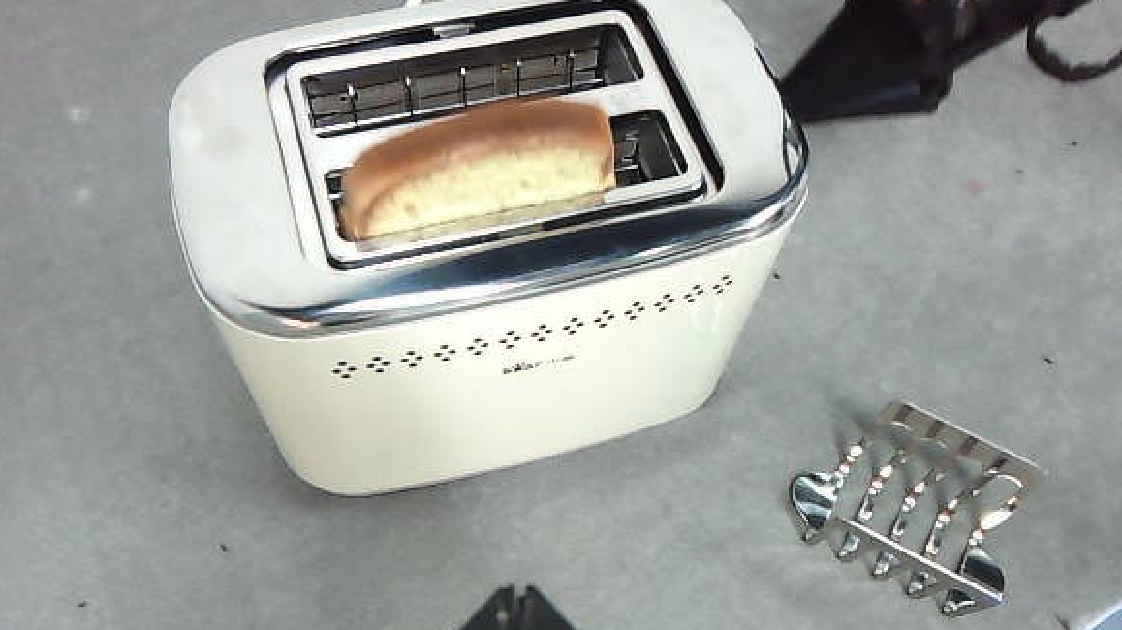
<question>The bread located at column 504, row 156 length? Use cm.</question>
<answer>10.1</answer>
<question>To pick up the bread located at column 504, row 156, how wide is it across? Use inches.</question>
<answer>1.4</answer>
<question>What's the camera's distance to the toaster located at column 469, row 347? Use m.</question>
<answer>0.340</answer>
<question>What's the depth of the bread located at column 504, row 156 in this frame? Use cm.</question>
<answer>31.7</answer>
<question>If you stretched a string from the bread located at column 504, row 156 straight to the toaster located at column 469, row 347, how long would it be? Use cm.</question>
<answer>7.2</answer>
